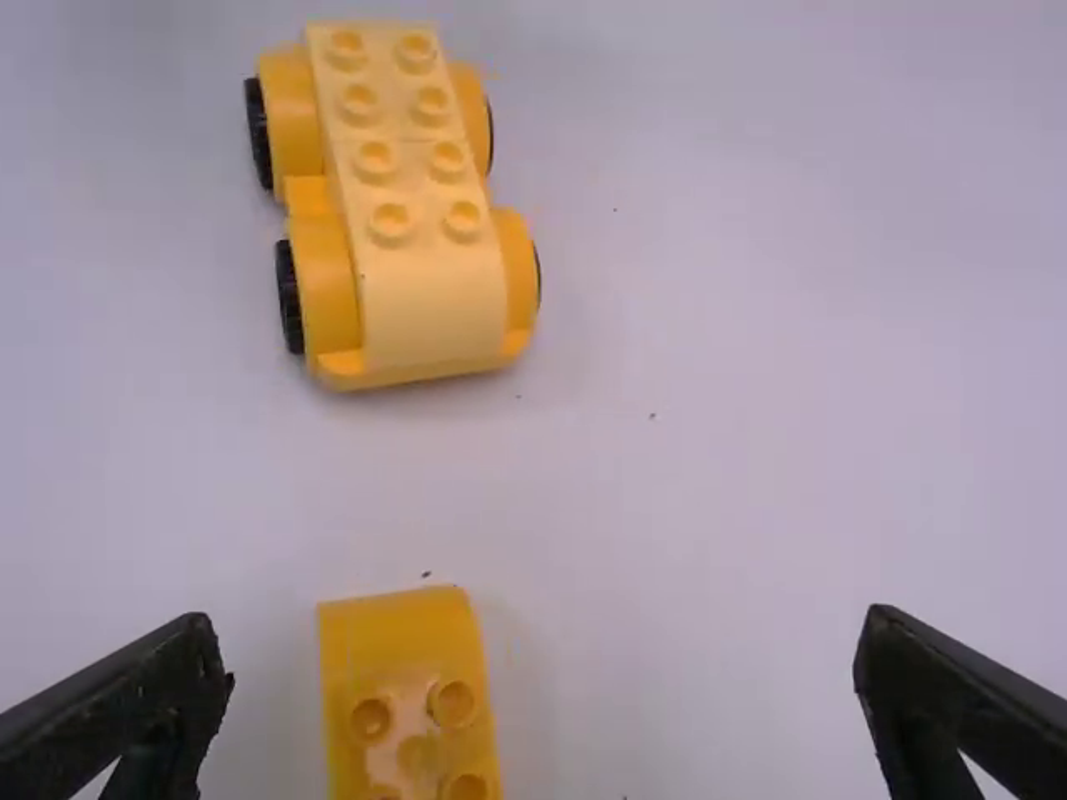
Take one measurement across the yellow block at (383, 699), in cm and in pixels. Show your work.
Real size ≈ 3.0 cm
Edge pixels: (324, 705), (487, 691)
Apparent size = √((487 − 324)² + (705 − 691)²) = 164 px
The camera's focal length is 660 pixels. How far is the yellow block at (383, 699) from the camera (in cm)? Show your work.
Depth = focal length × real size / apparent size = 660 × 3.0 / 164 = 12.1 cm
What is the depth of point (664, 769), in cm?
15.4
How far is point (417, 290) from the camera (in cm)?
13.9
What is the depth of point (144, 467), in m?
0.144
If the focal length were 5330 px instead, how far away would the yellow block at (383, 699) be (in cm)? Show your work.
Depth = focal length × real size / apparent size = 5330 × 3.0 / 164 = 97.5 cm
